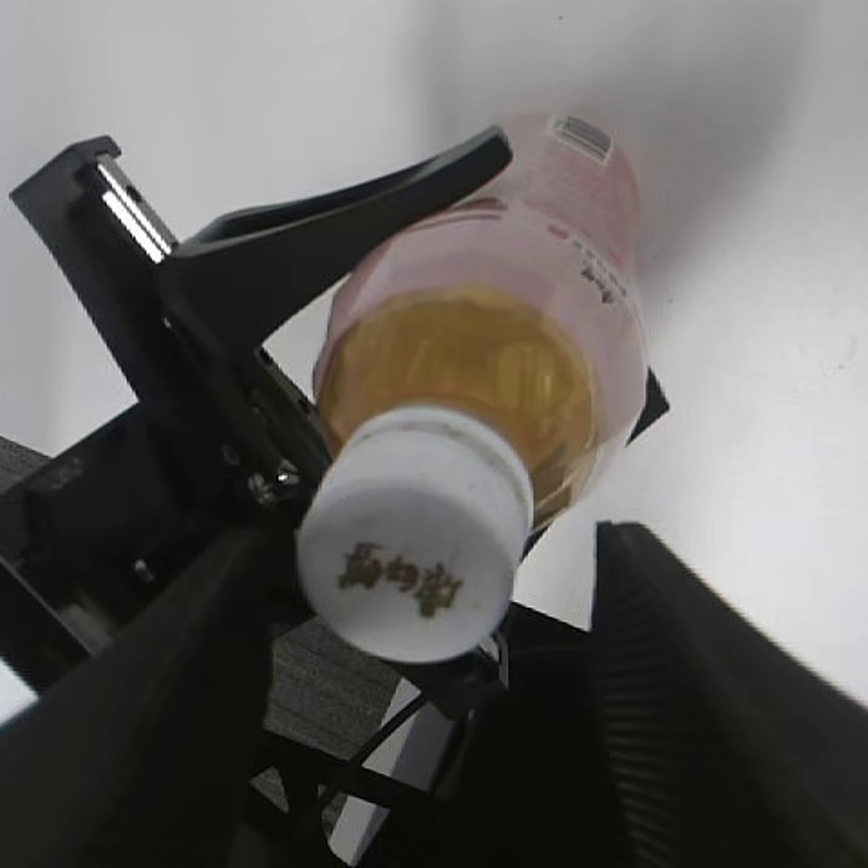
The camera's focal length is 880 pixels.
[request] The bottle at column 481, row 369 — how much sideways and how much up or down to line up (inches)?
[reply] right by 0.3 inches and up by 0.9 inches
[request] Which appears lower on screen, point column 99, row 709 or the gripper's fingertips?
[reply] point column 99, row 709
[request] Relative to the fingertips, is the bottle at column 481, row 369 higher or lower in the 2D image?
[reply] higher
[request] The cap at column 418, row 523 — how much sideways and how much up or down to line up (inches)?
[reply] left by 0.1 inches and up by 0.7 inches
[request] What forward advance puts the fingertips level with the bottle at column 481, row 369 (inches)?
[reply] 0.8 inches
